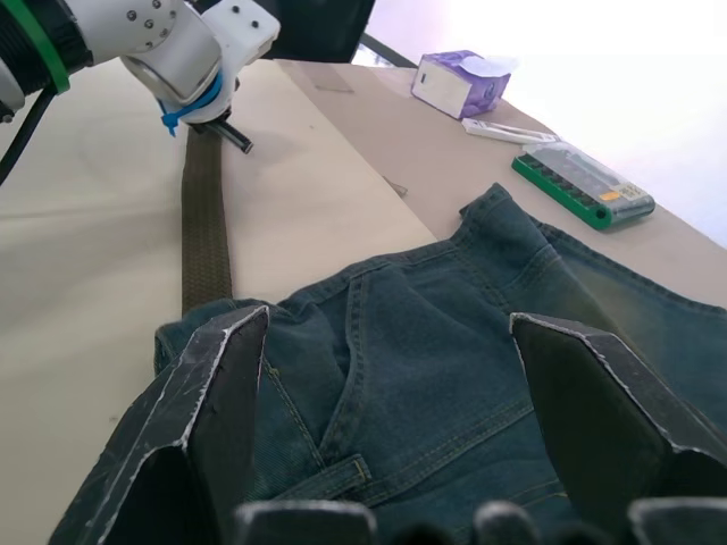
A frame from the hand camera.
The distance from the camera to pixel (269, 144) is 44.6 cm.
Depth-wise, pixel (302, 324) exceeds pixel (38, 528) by 9.7 cm.
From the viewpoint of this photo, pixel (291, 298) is 29.2 cm away.
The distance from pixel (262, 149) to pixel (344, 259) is 16.8 cm.
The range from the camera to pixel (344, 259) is 34.3 cm.
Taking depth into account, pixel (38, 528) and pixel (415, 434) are 16.8 cm apart.
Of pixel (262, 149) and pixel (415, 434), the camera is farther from pixel (262, 149).
